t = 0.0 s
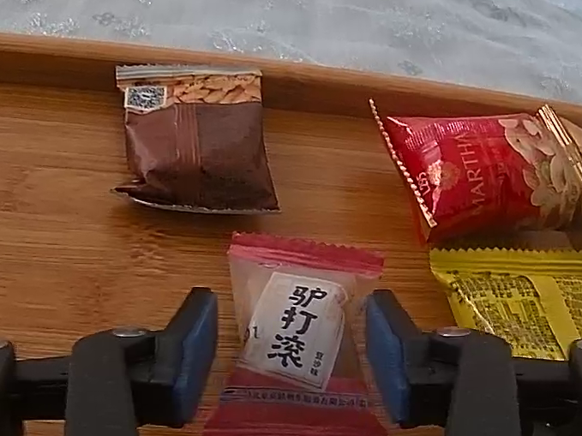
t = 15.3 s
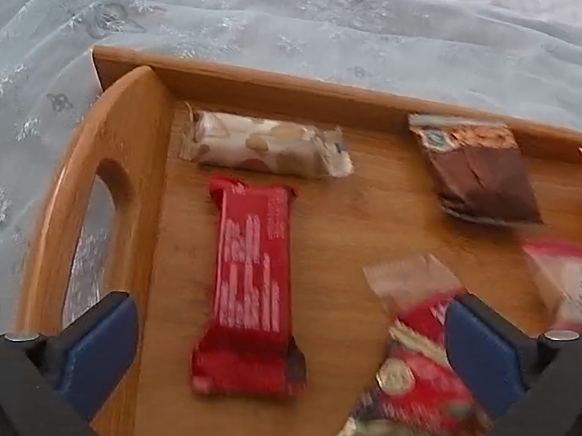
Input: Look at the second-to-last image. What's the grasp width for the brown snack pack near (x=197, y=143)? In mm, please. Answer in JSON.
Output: {"answer_mm": 47}
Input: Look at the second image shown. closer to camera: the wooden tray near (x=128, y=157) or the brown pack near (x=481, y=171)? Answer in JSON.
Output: {"answer": "wooden tray"}
